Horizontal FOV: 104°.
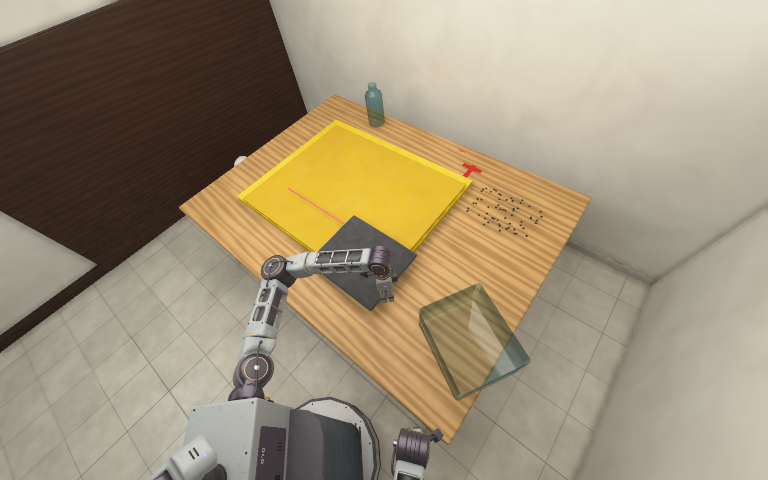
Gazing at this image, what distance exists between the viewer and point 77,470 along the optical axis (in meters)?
1.875

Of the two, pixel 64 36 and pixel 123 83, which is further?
pixel 123 83

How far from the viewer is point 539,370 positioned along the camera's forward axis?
1.932m

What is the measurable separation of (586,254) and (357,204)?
1.828 metres

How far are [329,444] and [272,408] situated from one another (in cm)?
28.6

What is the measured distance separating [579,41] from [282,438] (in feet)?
6.839

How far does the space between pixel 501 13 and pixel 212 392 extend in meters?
2.889

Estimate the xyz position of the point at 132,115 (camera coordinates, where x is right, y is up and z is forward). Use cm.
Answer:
(-189.9, 94.0, 228.5)

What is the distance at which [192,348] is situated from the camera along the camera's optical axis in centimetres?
223.5

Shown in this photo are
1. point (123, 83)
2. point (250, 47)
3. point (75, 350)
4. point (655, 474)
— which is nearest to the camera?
point (655, 474)

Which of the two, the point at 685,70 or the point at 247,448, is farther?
the point at 685,70

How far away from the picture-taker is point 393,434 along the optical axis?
1.819 m

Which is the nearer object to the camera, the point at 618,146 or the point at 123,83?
the point at 618,146

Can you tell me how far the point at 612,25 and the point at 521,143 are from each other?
30.15 inches

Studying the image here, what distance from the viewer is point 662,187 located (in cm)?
168.3

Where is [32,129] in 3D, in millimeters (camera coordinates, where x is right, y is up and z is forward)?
(-2237, 703, 1925)

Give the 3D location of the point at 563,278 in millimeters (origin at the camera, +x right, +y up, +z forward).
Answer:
(1338, -287, 2255)

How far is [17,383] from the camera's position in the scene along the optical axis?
2.218 m

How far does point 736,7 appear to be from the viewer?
1107 millimetres

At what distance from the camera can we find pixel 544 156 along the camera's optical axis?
200.8 centimetres

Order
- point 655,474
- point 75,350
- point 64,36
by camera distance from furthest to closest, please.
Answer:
point 75,350
point 64,36
point 655,474

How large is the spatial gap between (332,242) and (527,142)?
145.2 cm

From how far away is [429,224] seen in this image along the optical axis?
1.674 meters
